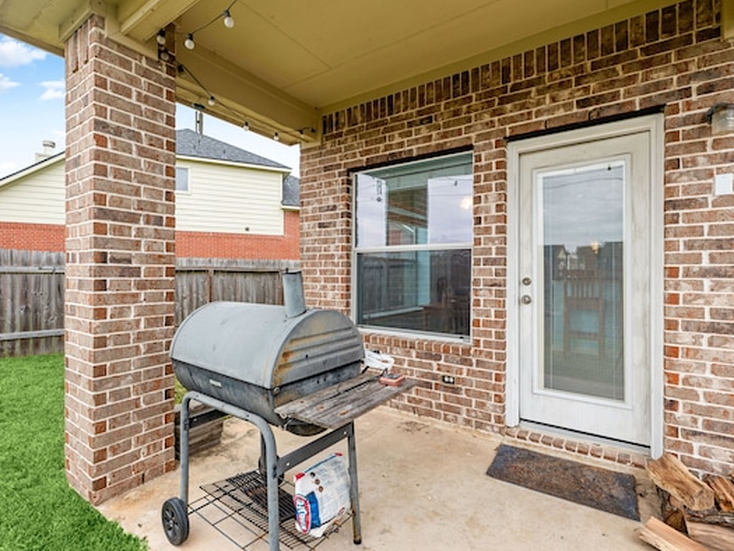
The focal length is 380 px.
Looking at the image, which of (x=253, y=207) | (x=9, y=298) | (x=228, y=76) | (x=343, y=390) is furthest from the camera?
(x=253, y=207)

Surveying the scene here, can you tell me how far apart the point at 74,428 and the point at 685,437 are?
3.56 metres

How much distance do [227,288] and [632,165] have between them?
6.38m

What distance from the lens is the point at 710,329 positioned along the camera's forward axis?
213cm

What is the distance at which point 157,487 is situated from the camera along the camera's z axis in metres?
2.29

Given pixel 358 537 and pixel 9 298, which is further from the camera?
pixel 9 298

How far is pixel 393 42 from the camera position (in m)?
2.78

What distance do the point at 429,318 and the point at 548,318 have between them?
974mm

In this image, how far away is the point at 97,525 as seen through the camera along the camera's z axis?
1.93 m

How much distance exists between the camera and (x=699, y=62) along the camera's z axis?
2.15 metres

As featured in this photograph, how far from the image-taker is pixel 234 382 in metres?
1.66

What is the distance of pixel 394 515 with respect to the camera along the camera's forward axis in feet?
6.60

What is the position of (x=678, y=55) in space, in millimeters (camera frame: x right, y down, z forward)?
(1839, -1297, 2215)

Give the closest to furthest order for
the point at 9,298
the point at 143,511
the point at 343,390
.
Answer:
the point at 343,390 < the point at 143,511 < the point at 9,298

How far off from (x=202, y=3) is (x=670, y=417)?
379 centimetres

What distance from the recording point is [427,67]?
3122 mm

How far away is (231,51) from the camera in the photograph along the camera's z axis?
9.65 ft

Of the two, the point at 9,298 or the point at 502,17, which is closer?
the point at 502,17

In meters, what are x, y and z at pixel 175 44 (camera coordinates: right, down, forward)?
(-1.25, -1.51, 2.52)

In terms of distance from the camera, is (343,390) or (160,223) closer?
(343,390)

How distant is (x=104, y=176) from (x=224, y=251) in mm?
10880

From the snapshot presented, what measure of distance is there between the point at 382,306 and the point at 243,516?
2113 millimetres

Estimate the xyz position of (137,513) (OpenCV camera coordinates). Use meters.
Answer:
(-1.21, 1.26, 2.04)
